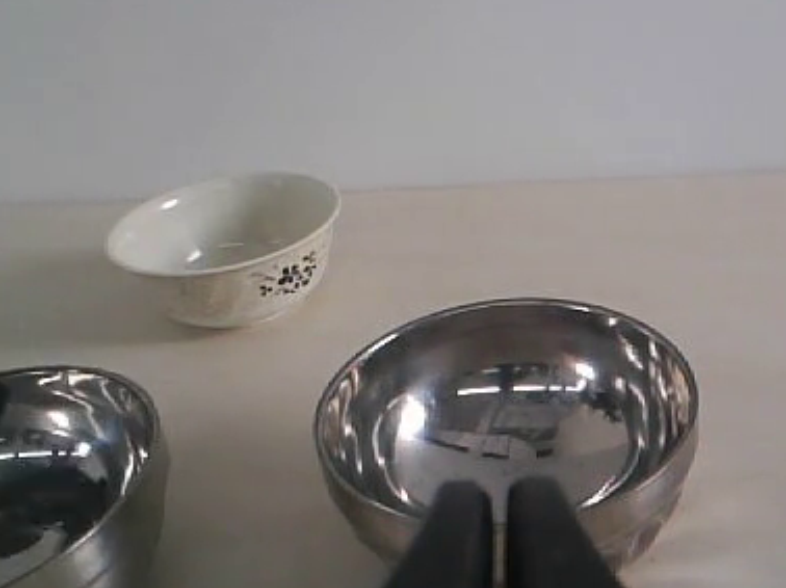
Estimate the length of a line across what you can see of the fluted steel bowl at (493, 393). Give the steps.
Real span ≈ 13.2 cm
Opposite edges: (314, 425), (695, 436)
Span in the image = √((695 − 314)² + (436 − 425)²) = 381 px
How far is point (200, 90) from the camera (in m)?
0.698
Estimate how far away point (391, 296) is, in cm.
58.5
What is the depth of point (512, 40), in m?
0.661
